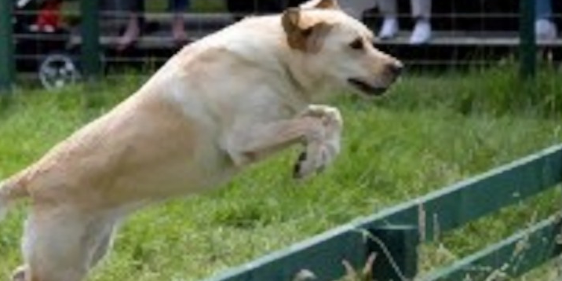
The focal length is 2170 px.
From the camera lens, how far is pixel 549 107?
13.0m

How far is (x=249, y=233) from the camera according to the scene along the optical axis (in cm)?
985

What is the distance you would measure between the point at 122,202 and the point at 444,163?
13.7ft

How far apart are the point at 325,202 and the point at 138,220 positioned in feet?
3.16

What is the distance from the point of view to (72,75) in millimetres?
15016

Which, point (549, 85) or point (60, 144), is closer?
point (60, 144)

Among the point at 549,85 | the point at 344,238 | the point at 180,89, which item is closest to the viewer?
the point at 344,238

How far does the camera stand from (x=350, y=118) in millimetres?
12602

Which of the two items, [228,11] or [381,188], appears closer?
[381,188]

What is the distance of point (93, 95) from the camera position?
1377cm

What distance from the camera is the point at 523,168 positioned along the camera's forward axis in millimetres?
6741

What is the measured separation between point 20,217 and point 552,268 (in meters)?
3.29

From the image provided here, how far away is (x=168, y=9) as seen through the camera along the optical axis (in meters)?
15.4

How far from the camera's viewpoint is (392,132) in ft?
39.4

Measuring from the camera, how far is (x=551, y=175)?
23.0 ft

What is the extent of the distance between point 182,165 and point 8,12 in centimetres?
763

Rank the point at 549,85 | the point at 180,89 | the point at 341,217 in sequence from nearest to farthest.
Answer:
the point at 180,89 → the point at 341,217 → the point at 549,85

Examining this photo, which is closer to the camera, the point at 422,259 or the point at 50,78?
the point at 422,259

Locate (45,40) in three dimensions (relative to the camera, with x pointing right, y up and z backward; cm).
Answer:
(-167, 71, -1532)

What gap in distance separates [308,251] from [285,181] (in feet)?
17.8

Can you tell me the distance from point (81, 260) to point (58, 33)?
814 centimetres

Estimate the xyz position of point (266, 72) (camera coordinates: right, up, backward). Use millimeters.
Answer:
(-47, 221, -7052)

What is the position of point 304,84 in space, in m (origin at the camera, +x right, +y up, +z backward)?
(0.08, 0.18, -7.11)
